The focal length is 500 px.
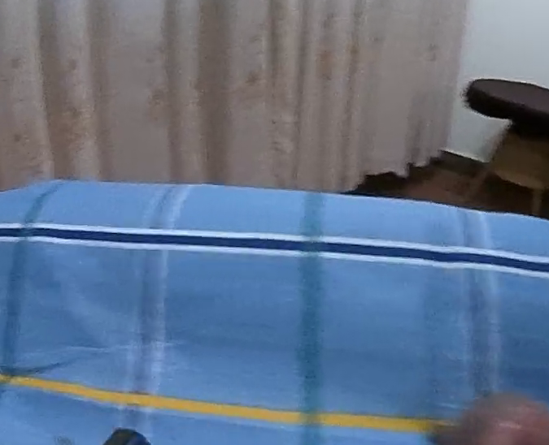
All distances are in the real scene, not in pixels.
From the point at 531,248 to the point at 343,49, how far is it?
1.459 m

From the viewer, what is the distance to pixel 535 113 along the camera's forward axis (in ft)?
5.284

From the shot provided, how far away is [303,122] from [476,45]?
1224mm

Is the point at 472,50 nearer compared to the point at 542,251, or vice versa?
the point at 542,251

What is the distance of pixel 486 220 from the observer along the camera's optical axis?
0.239 m

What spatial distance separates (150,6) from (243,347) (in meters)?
0.966

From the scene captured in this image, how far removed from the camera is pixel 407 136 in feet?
6.972

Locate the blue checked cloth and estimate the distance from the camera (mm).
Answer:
(175, 306), 229 mm

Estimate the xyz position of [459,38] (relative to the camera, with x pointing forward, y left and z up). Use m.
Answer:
(2.169, -0.846, 0.915)

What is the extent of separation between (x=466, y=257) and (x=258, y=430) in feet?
0.410

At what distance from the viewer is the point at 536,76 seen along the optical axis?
2074 mm

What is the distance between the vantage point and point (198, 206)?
256 mm

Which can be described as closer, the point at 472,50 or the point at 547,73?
the point at 547,73

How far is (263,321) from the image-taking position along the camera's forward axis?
0.728ft

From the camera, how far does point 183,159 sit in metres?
1.242

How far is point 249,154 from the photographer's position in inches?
52.29

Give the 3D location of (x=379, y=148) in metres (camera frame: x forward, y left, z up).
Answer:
(2.023, -0.427, 0.314)

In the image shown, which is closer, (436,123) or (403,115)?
(403,115)
